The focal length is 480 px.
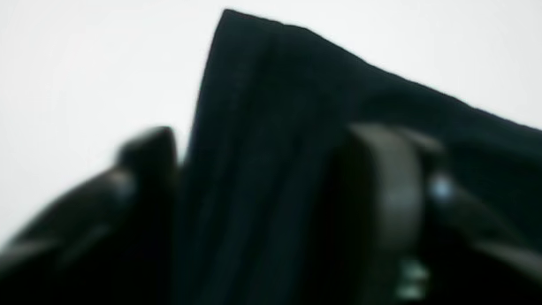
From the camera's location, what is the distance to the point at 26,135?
0.476ft

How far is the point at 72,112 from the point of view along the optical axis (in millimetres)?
149

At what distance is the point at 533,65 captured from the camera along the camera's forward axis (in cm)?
16.6

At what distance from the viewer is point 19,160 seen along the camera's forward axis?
14.3cm

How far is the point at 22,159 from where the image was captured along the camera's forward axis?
144mm
